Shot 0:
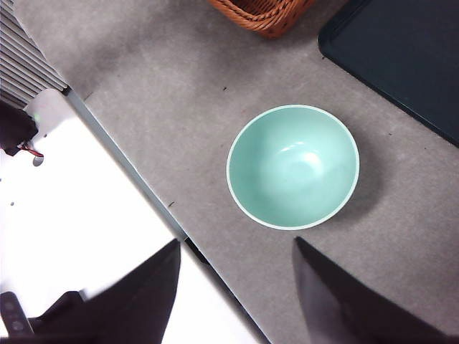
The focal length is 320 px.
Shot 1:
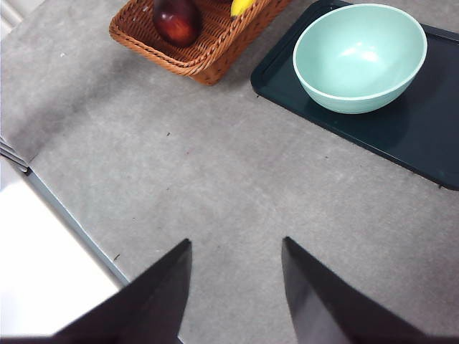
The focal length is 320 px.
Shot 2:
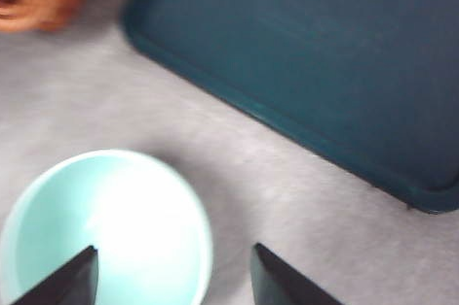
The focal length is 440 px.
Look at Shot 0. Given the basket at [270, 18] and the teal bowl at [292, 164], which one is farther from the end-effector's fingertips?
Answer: the basket
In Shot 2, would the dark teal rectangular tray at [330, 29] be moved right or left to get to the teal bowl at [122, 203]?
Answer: left
